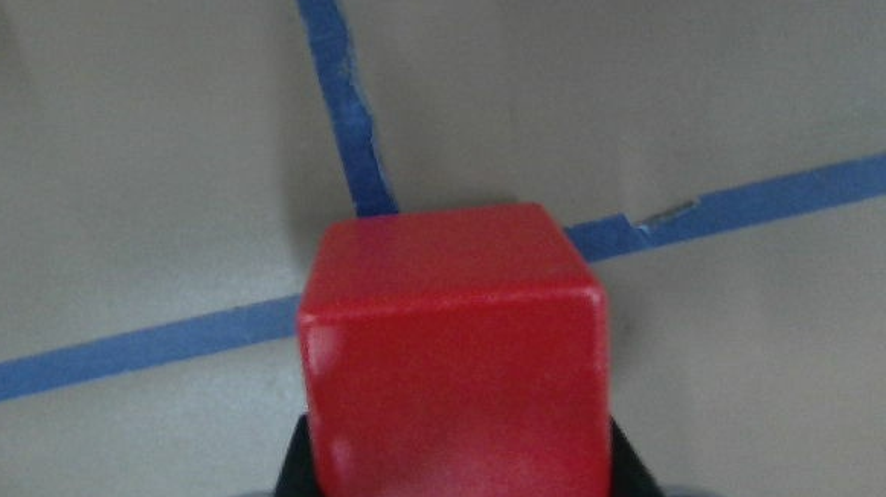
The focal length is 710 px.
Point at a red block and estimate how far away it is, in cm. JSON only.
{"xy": [453, 328], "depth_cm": 11.4}
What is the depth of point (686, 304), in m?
0.166
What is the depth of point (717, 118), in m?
0.155
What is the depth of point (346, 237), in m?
0.147
